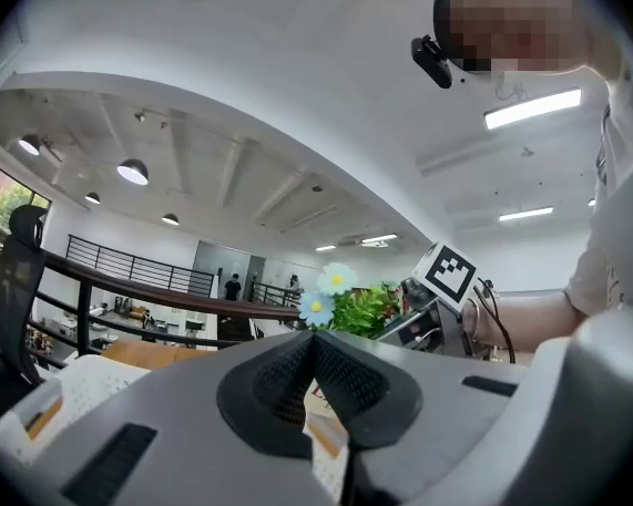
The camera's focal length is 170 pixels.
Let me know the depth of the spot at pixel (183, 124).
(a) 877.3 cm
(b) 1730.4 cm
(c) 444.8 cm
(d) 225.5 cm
d
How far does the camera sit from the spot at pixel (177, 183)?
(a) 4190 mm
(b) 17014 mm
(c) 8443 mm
a
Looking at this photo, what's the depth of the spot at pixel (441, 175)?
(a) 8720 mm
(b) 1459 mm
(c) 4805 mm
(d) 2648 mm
d
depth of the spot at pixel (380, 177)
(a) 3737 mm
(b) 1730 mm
b
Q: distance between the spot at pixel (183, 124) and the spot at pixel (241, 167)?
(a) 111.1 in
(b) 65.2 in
b
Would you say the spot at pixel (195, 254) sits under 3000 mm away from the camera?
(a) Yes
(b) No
b
